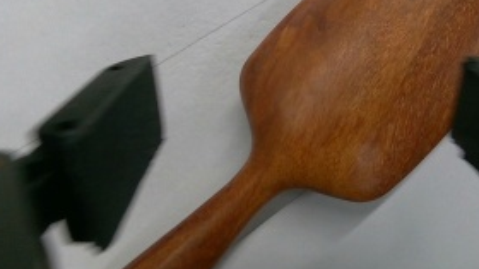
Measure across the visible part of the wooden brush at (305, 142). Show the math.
True size ≈ 7.3 cm
Endpoints: (241, 78), (364, 201)
Size in the image = √((364 - 241)² + (201 - 78)²) = 174 px
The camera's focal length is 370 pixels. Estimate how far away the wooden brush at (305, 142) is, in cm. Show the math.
Depth = focal length × true size / size in the image = 370 × 7.3 / 174 = 15.5 cm
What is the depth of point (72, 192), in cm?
7.0
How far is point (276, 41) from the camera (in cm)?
15.8
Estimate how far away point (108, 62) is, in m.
0.186
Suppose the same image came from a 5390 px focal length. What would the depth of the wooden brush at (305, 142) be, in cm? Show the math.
Depth = focal length × true size / size in the image = 5390 × 7.3 / 174 = 226.1 cm
